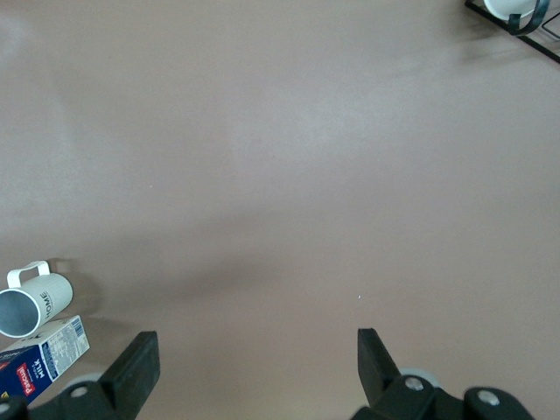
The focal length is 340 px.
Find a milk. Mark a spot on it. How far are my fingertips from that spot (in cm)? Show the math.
Where the fingertips would meet: pixel (259, 334), depth: about 16.4 cm
Milk: pixel (39, 362), depth: about 52.3 cm
Ahead = object depth - fingertip depth = 52.3 - 16.4 = 35.9 cm
Right of the fingertips: about -36.7 cm
Down from the fingertips: about 17.6 cm
Total distance = sqrt(ahead^2 + right^2 + down^2) = sqrt(35.9^2 + (-36.7)^2 + 17.6^2) = 54.3 cm
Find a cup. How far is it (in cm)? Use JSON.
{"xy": [31, 301], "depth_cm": 56.3}
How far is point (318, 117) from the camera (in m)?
0.597
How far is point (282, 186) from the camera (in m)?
0.615
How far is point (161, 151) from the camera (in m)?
0.605
